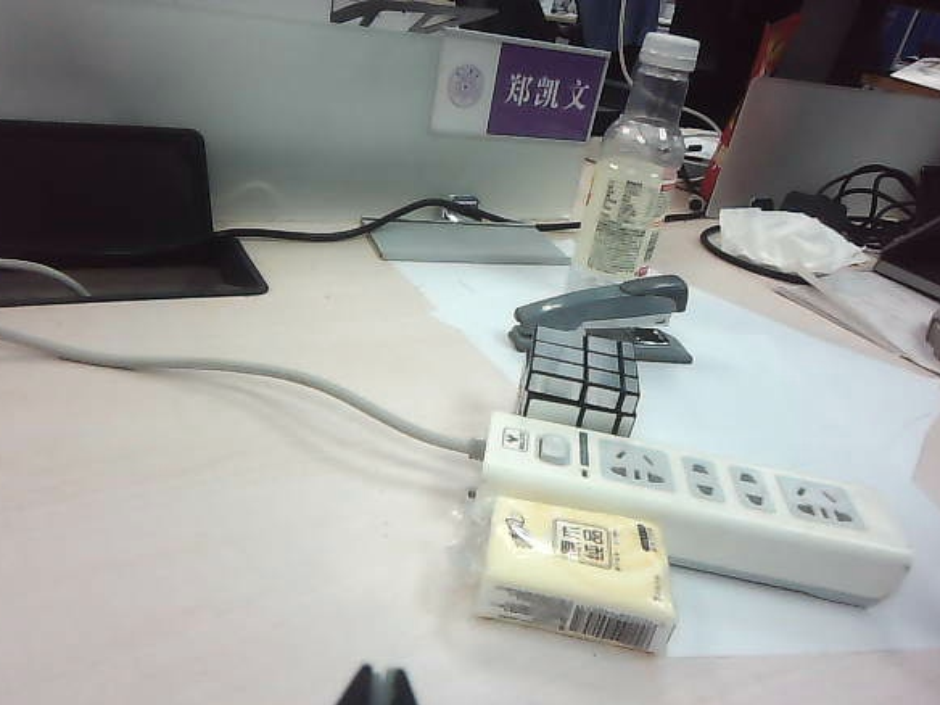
### What is the depth gap between the gripper fingertips and the power strip near [820, 538], along the approach direction only (cm)?
Looks like 19 centimeters.

### I want to know the distance between the gripper fingertips and the grey stapler near [623, 313]. I need it in cm.
The fingertips are 45 centimeters from the grey stapler near [623, 313].

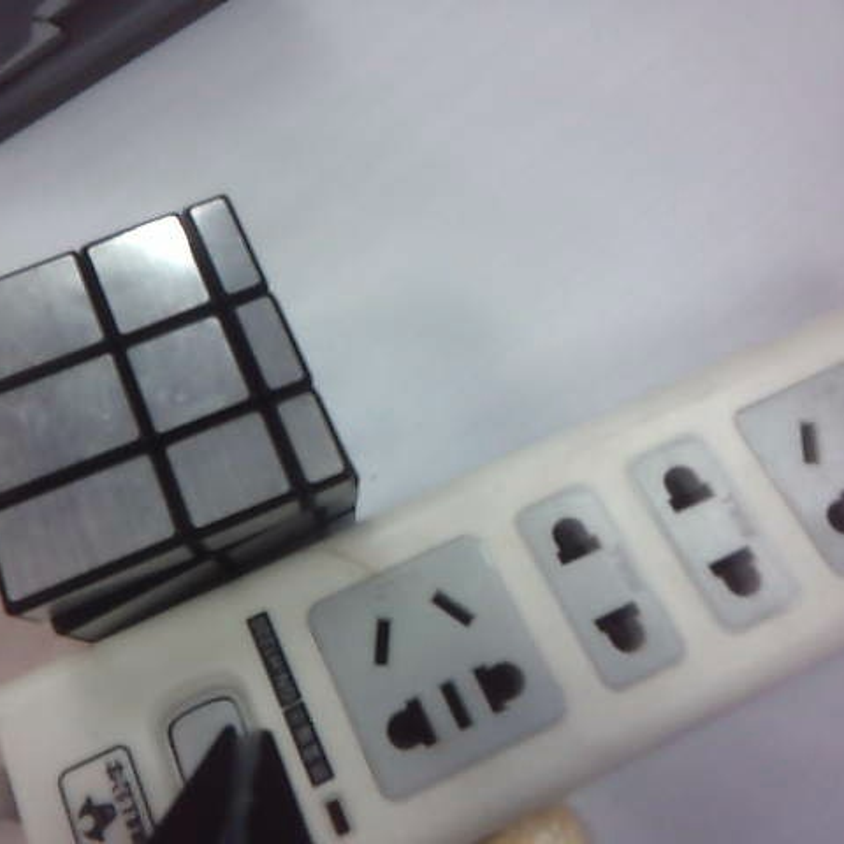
### What is the depth gap between the gripper fingertips and the power strip near [503, 637], along the approach direction only (cm)?
Looks like 4 centimeters.

### I want to know the distance between the gripper fingertips and the button near [197, 728]. I need it in cm.
The fingertips are 4 centimeters from the button near [197, 728].

